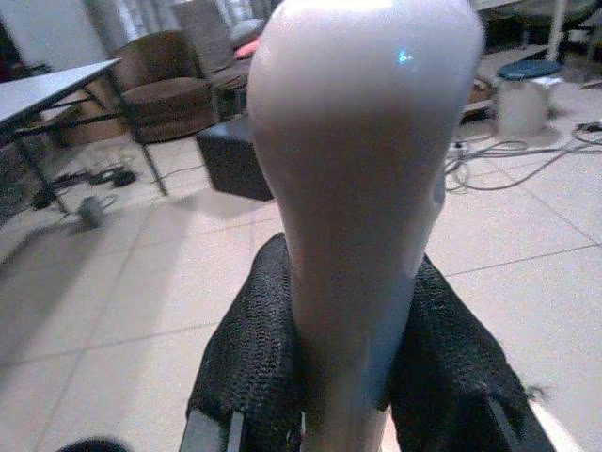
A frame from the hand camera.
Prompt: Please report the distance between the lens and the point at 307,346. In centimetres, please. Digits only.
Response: 6.2

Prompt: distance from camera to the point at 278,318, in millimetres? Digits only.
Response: 62

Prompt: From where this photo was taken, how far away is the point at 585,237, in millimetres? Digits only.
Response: 1087

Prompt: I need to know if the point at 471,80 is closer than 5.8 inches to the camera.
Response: yes

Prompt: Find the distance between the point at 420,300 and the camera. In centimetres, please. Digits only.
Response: 6.1

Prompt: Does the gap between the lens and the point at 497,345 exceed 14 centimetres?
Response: no

